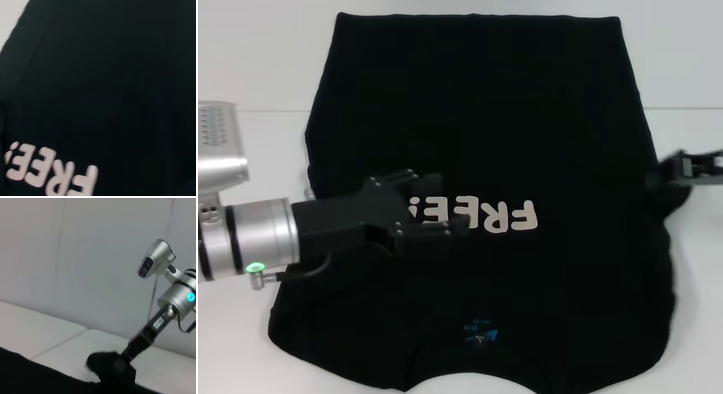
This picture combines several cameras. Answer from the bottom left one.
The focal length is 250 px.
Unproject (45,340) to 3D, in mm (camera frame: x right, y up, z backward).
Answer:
(-155, -131, -728)

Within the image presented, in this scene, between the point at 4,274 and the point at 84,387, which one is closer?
the point at 84,387

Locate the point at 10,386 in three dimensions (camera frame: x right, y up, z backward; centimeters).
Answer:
(-16.3, -17.0, -46.2)

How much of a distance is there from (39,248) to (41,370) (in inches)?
22.99

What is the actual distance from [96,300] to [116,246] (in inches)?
8.26

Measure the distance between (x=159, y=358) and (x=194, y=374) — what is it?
0.108m

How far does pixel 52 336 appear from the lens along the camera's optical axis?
769mm

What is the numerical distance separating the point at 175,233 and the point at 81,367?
1.681 ft

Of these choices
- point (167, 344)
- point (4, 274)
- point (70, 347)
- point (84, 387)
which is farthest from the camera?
point (4, 274)

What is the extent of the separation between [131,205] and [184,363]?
535 millimetres

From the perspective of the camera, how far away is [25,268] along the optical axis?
1021 mm

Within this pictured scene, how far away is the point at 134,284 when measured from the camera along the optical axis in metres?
0.874

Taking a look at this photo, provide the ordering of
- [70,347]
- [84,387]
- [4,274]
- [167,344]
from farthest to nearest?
[4,274], [167,344], [70,347], [84,387]

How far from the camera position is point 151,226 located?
0.831 m

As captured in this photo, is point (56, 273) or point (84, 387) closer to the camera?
point (84, 387)

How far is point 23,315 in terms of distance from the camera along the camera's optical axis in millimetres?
923

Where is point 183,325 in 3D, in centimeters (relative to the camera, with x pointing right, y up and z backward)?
(28.1, -9.6, -83.0)

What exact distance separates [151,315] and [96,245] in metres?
0.316

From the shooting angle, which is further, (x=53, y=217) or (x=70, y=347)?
(x=53, y=217)

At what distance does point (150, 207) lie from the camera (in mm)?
827

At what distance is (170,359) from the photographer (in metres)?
0.766

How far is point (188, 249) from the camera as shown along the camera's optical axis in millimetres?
798

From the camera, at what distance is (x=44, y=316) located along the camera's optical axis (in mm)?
971
